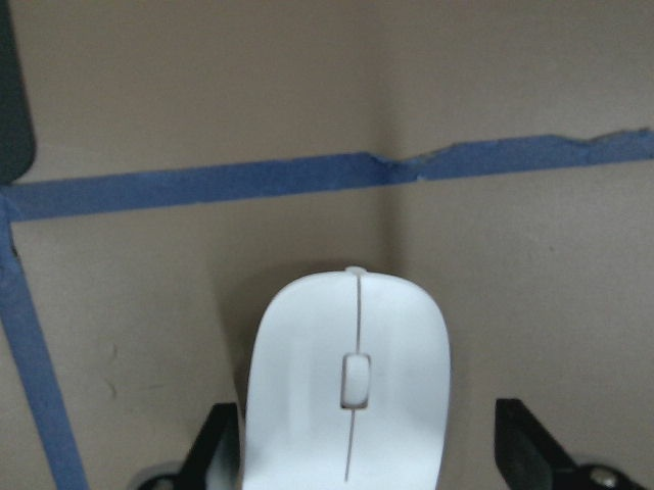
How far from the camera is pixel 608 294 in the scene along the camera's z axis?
152mm

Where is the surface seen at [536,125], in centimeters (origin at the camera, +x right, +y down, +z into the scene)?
(5.7, -3.3, 13.2)

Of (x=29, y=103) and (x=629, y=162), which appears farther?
(x=629, y=162)

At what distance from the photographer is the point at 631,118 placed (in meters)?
0.134

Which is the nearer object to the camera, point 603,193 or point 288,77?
point 288,77

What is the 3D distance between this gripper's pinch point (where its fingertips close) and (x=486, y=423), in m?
0.042

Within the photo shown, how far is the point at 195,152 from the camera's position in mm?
124

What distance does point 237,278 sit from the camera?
0.447ft

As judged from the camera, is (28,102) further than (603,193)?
No

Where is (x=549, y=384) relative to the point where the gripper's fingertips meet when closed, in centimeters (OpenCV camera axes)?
(6.3, -1.1, 0.1)

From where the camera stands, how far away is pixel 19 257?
127mm

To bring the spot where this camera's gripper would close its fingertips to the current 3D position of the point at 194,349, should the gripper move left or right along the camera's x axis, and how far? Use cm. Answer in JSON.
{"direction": "left", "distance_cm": 5.2}

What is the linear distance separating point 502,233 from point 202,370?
0.326 ft

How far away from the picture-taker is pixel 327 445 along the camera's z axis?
0.133m

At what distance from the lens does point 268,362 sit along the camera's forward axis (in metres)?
0.127

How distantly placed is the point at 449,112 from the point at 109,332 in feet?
0.375

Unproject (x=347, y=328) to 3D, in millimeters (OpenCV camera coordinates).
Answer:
(4, 23, 127)

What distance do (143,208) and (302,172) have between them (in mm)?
44

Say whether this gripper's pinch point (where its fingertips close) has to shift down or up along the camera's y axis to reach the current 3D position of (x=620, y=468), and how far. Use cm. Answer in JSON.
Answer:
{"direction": "down", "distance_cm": 2.5}

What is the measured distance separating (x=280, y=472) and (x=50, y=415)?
73 millimetres

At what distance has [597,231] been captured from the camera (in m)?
0.144

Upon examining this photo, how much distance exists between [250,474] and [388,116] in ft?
0.348

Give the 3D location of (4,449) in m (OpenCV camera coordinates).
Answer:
(-0.102, 0.065, 0.145)

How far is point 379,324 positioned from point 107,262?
0.252 feet

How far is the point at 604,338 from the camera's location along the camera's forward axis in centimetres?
15.7
